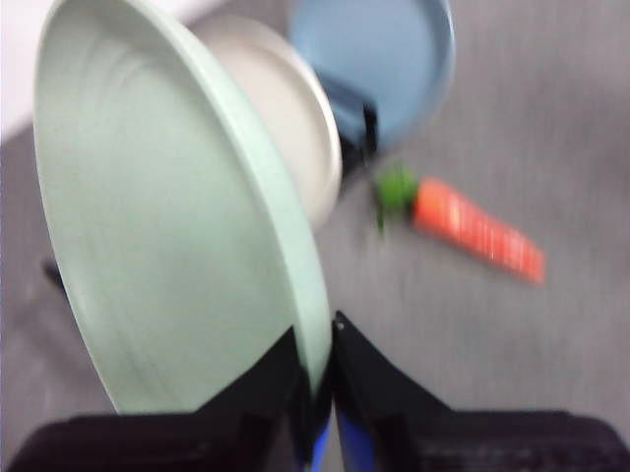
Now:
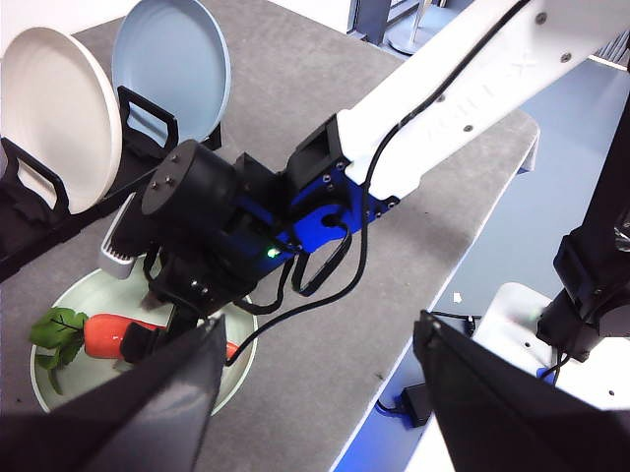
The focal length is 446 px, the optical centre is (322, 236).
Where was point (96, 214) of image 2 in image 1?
hidden
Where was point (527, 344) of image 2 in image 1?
out of view
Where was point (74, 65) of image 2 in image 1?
[270, 67]
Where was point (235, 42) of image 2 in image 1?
out of view
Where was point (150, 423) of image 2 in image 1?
on the gripper
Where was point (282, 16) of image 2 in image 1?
out of view
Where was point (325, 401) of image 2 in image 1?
out of view
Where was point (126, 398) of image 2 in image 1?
on the gripper
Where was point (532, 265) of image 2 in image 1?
out of view
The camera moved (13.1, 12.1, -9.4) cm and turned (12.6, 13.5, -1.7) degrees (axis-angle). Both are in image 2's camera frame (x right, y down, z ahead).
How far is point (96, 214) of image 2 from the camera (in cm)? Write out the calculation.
Match in image 1: hidden, so can't triangulate
Depth by eye ≈ 53.2 cm
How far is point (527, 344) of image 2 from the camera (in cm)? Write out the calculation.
Match in image 1: out of view, so can't triangulate
Depth by eye ≈ 49.8 cm
